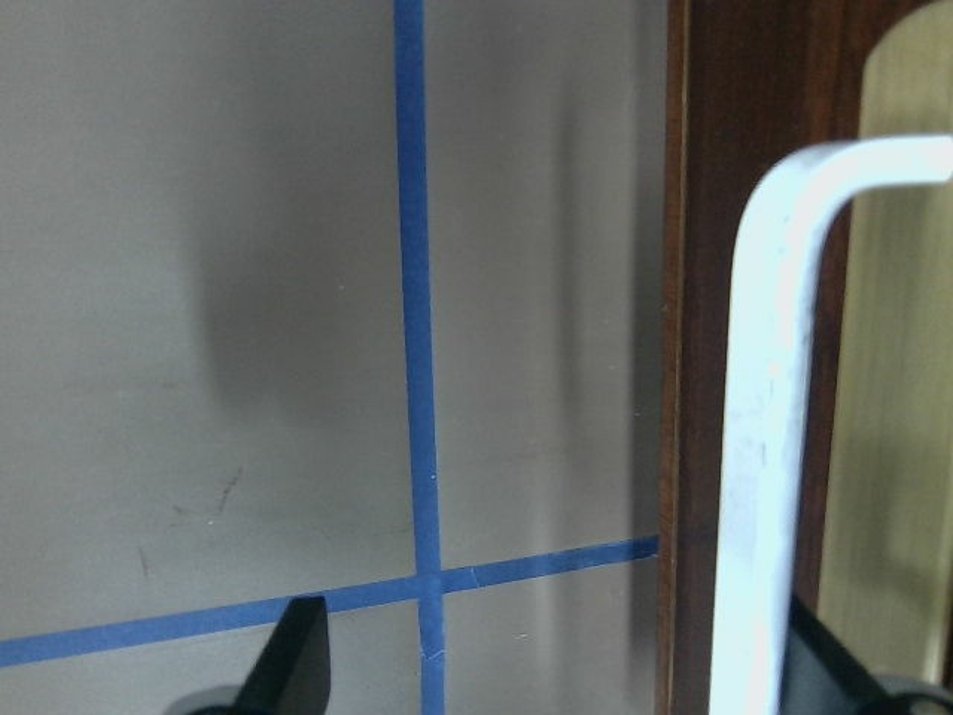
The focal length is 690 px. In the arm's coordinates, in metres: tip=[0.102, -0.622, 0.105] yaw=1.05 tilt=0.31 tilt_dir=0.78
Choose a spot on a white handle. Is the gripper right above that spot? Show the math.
White handle: pixel (760, 449)
Spot straight below the gripper: (428, 458)
Error right in the image ≈ 0.032 m
Error up in the image ≈ 0.045 m
Image right, in the arm's axes = (cos(yaw), sin(yaw)) = (cos(1.05), sin(1.05)) = (0.498, 0.867)
Image up, in the arm's axes = (-sin(yaw), cos(yaw)) = (-0.867, 0.498)
Move = error right × image right + error up × image up = 0.032 × (0.498, 0.867) + 0.045 × (-0.867, 0.498) = (-0.023, 0.050) m
Target = tip + move = (0.102, -0.622) + (-0.023, 0.050) = (0.079, -0.572) m
Distance to move = √((-0.023)² + 0.050²) = 0.055 m
Lined up (within 0.02 m)? 0.055 ≥ 0.02, so no
